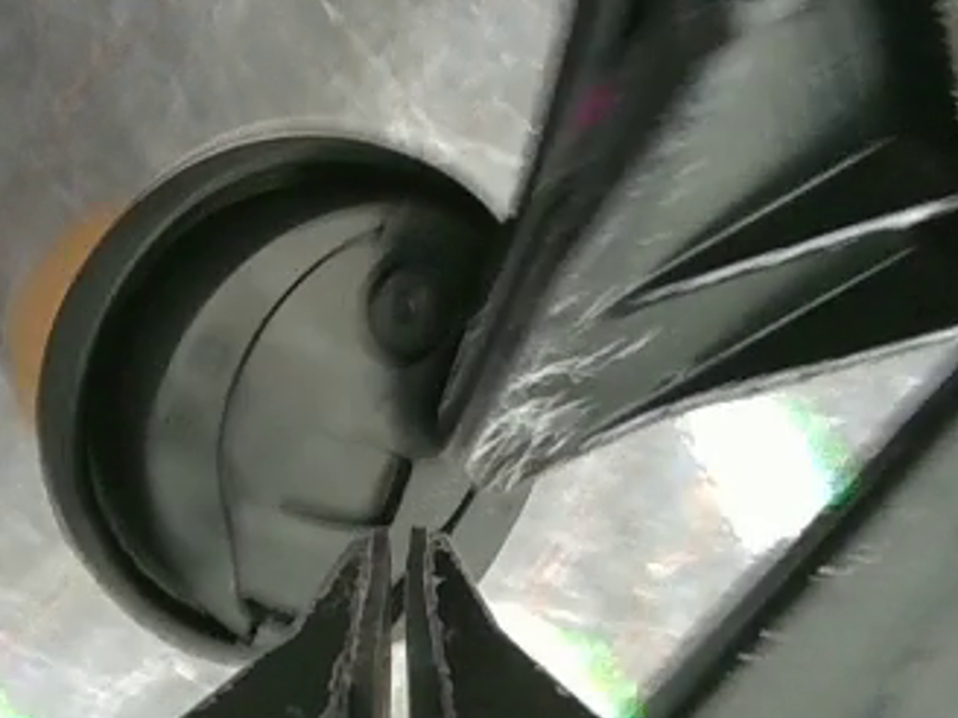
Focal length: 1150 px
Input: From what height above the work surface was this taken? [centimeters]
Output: about 26.1 cm
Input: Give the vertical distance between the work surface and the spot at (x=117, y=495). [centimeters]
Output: about 10.2 cm
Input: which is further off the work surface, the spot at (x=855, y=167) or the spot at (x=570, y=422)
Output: the spot at (x=855, y=167)
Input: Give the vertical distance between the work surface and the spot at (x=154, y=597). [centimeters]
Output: about 10.3 cm
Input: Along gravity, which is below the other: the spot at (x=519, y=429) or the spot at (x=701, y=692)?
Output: the spot at (x=701, y=692)
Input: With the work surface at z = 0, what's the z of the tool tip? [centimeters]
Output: about 13.6 cm
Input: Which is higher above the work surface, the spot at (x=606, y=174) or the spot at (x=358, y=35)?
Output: the spot at (x=606, y=174)
